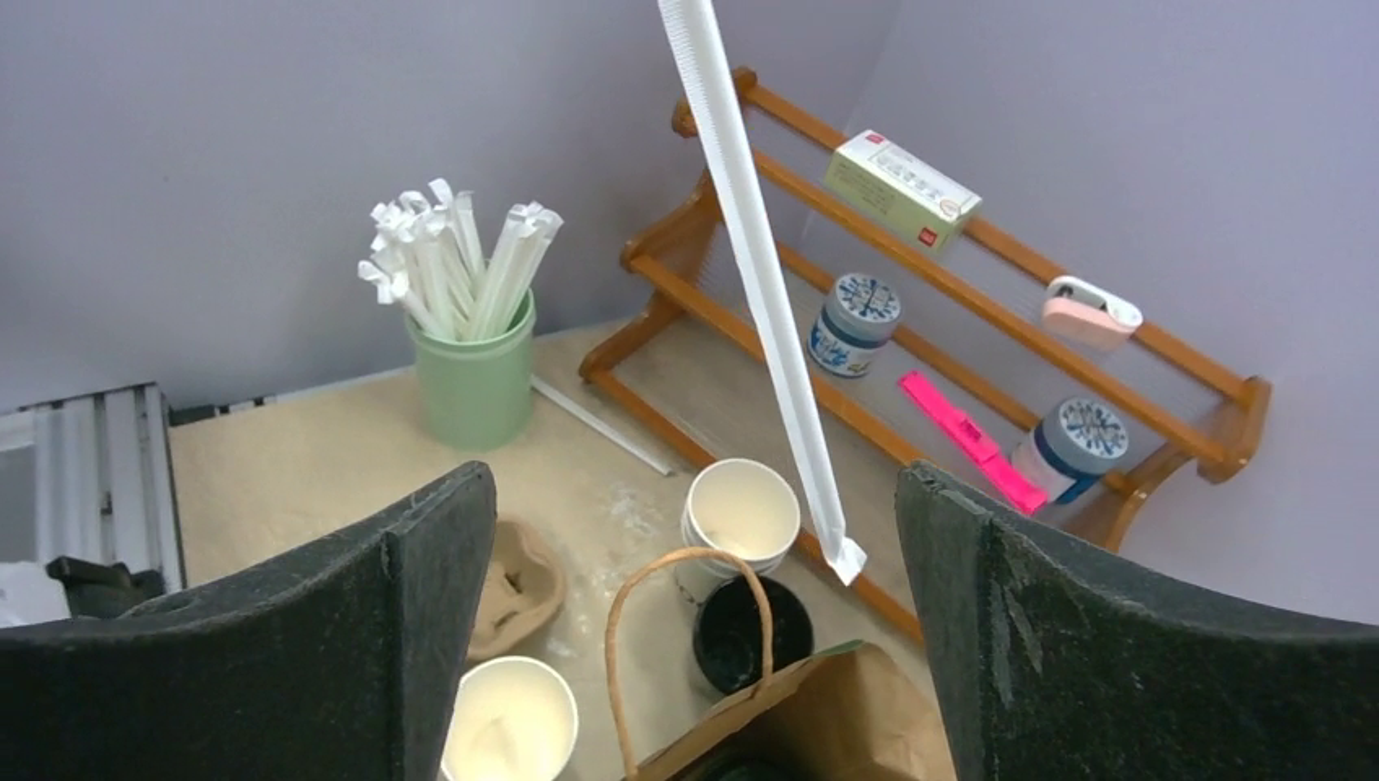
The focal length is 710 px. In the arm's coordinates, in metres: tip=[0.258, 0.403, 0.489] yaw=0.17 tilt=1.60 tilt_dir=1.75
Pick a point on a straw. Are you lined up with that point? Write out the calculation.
Straw: at (765, 309)
Where the gripper would land, going straight down: below the picture
Error right in the picture ~ 0.020 m
Error up in the picture ~ 0.063 m
Picture right, in the arm's axes = (cos(yaw), sin(yaw)) = (cos(0.17), sin(0.17)) = (0.986, 0.169)
Picture up, in the arm's axes = (-sin(yaw), cos(yaw)) = (-0.169, 0.986)
Move = error right * picture right + error up * picture up = 0.020 * (0.986, 0.169) + 0.063 * (-0.169, 0.986) = (0.009, 0.065) m
New position = tip + move = (0.258, 0.403) + (0.009, 0.065) = (0.267, 0.468) m
Distance to move = sqrt(0.009**2 + 0.065**2) = 0.066 m
Lined up (within 0.02 m)? 0.066 >= 0.02, so no
